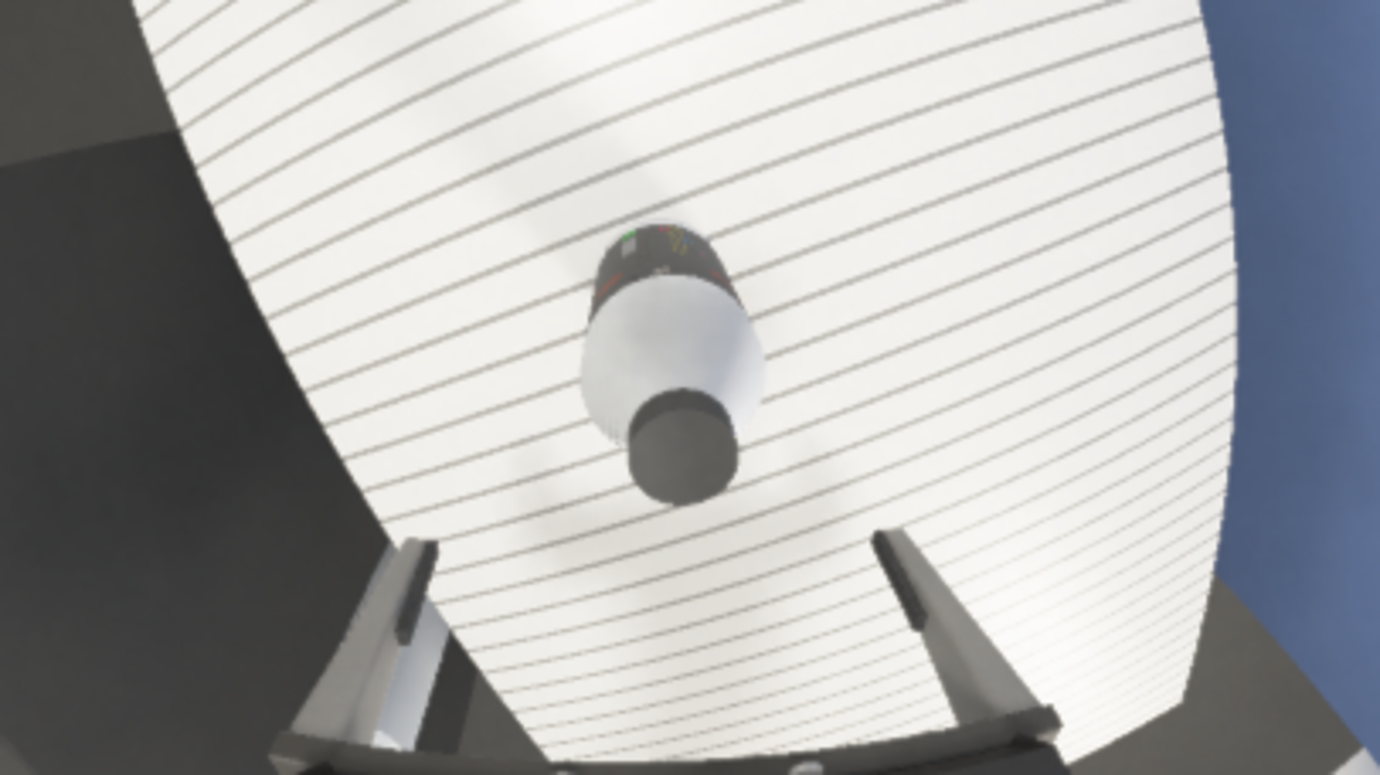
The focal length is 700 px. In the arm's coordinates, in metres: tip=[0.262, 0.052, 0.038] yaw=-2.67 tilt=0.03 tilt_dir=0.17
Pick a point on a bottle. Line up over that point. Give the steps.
Bottle: at (671, 362)
Where the gripper would land: (655, 464)
Error right in the image ≈ 0.005 m
Error up in the image ≈ 0.019 m
Image right, in the arm's axes = (cos(yaw), sin(yaw)) = (cos(-2.67), sin(-2.67)) = (-0.891, -0.454)
Image up, in the arm's axes = (-sin(yaw), cos(yaw)) = (0.454, -0.891)
Move = error right * image right + error up * image up = 0.005 * (-0.891, -0.454) + 0.019 * (0.454, -0.891) = (0.004, -0.019) m
Goal = tip + move = (0.262, 0.052) + (0.004, -0.019) = (0.266, 0.033) m
Length of the move = sqrt(0.004^2 + (-0.019)^2) = 0.019 m
Lined up already (within 0.02 m)? 0.019 < 0.02, so yes
